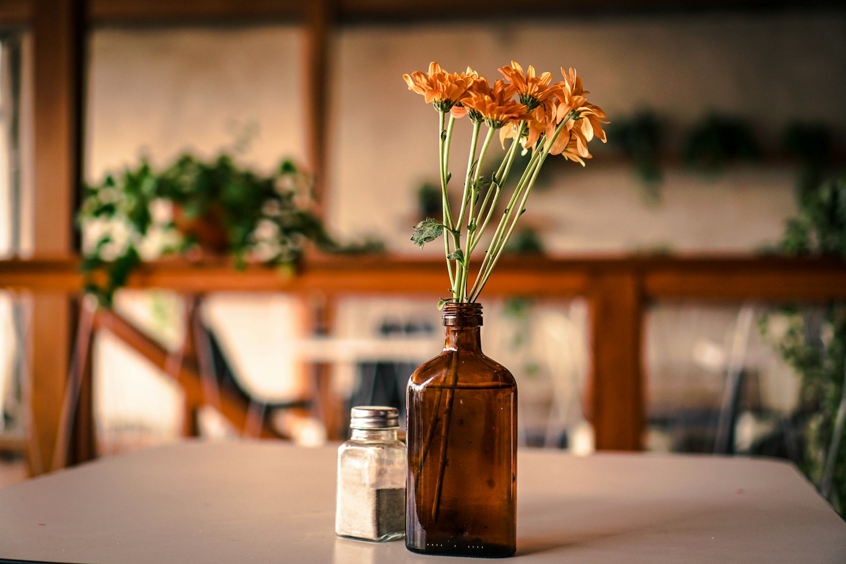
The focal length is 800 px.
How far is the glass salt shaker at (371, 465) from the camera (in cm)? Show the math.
Endpoints: (374, 405), (371, 541)
True size: about 12.4 cm
Apparent size = sqrt((374 - 371)^2 + (541 - 405)^2) = 136 px
Distance = focal length * true size / apparent size = 800 * 12.4 / 136 = 72.9 cm
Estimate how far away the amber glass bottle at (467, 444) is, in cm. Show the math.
Endpoints: (460, 303), (460, 556)
True size: about 21.6 cm
Apparent size = 556 - 303 = 253 px
Distance = focal length * true size / apparent size = 800 * 21.6 / 253 = 68.3 cm
